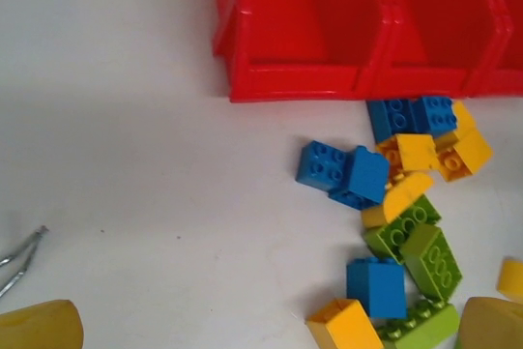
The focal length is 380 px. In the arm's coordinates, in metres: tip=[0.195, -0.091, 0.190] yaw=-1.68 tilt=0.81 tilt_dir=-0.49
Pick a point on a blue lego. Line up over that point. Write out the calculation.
Blue lego: at (375, 281)
Spot straight below the gripper: (173, 301)
Gap right in the picture ~ 0.139 m
Gap up in the picture ~ 0.012 m
Picture right, in the arm's axes = (cos(yaw), sin(yaw)) = (cos(-1.68), sin(-1.68)) = (-0.109, -0.994)
Picture up, in the arm's axes = (-sin(yaw), cos(yaw)) = (0.994, -0.109)
Move = gap right * picture right + gap up * picture up = 0.139 * (-0.109, -0.994) + 0.012 * (0.994, -0.109) = (-0.003, -0.139) m
Target = tip + move = (0.195, -0.091) + (-0.003, -0.139) = (0.192, -0.230) m
Distance to move = sqrt((-0.003)**2 + (-0.139)**2) = 0.139 m
Lined up already (within 0.02 m)? 0.139 >= 0.02, so no
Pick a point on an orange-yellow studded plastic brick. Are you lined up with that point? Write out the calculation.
Orange-yellow studded plastic brick: at (341, 328)
Spot straight below the gripper: (173, 301)
Gap right in the picture ~ 0.110 m
Gap up in the picture ~ -0.018 m
Picture right, in the arm's axes = (cos(yaw), sin(yaw)) = (cos(-1.68), sin(-1.68)) = (-0.109, -0.994)
Picture up, in the arm's axes = (-sin(yaw), cos(yaw)) = (0.994, -0.109)
Move = gap right * picture right + gap up * picture up = 0.110 * (-0.109, -0.994) + (-0.018) * (0.994, -0.109) = (-0.030, -0.107) m
Target = tip + move = (0.195, -0.091) + (-0.030, -0.107) = (0.165, -0.198) m
Distance to move = sqrt((-0.030)**2 + (-0.107)**2) = 0.111 m
Lined up (within 0.02 m)? 0.111 >= 0.02, so no
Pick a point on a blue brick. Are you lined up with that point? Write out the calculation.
Blue brick: at (391, 115)
Spot straight below the gripper: (173, 301)
Gap right in the picture ~ 0.176 m
Gap up in the picture ~ 0.154 m
Picture right, in the arm's axes = (cos(yaw), sin(yaw)) = (cos(-1.68), sin(-1.68)) = (-0.109, -0.994)
Picture up, in the arm's axes = (-sin(yaw), cos(yaw)) = (0.994, -0.109)
Move = gap right * picture right + gap up * picture up = 0.176 * (-0.109, -0.994) + 0.154 * (0.994, -0.109) = (0.134, -0.192) m
Target = tip + move = (0.195, -0.091) + (0.134, -0.192) = (0.329, -0.283) m
Distance to move = sqrt(0.134**2 + (-0.192)**2) = 0.234 m
Lined up (within 0.02 m)? 0.234 >= 0.02, so no
